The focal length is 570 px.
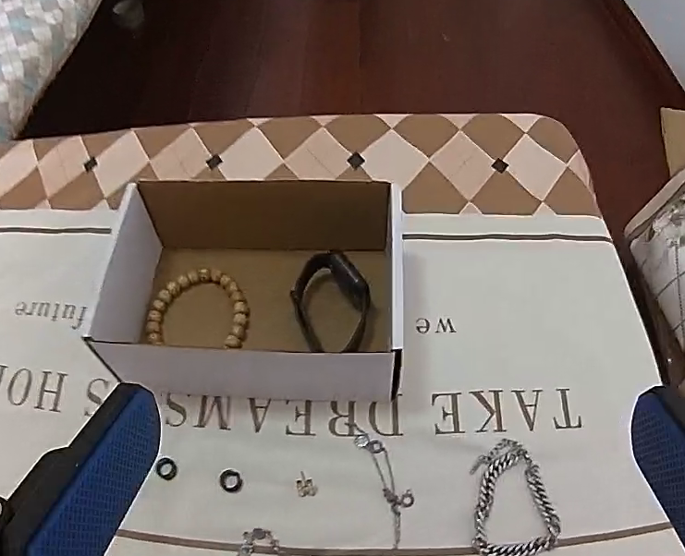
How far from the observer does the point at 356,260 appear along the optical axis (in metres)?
0.41

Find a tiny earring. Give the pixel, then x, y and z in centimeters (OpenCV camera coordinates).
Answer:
(307,486), at (-2.2, 12.3, 32.0)

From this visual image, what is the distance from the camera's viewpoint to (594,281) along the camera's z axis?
1.290 ft

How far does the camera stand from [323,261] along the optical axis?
0.39 m

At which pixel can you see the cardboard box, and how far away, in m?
(251, 370), 0.316 m

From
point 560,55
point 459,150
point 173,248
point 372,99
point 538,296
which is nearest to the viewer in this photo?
point 538,296

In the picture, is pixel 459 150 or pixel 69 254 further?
pixel 459 150

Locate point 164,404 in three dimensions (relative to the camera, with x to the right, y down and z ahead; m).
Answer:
(-0.117, 0.084, 0.353)

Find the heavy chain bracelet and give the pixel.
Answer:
(515, 501)

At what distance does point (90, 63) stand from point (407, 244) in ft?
4.19

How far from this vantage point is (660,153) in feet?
3.59

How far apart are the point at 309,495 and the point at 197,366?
0.326ft

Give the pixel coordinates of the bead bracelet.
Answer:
(198, 308)

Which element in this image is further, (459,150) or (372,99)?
(372,99)

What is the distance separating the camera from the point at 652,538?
0.29m

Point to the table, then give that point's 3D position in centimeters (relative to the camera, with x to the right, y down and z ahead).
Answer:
(492, 153), at (12.8, -10.6, 46.8)

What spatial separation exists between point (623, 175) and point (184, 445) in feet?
3.41

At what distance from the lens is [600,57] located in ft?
4.23

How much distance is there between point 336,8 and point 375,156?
1.14 metres

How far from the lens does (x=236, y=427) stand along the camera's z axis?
0.34 meters

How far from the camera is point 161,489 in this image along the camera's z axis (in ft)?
1.06

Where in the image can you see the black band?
[332, 303]

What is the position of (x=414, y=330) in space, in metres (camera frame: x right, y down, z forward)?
(0.048, 0.035, 0.378)
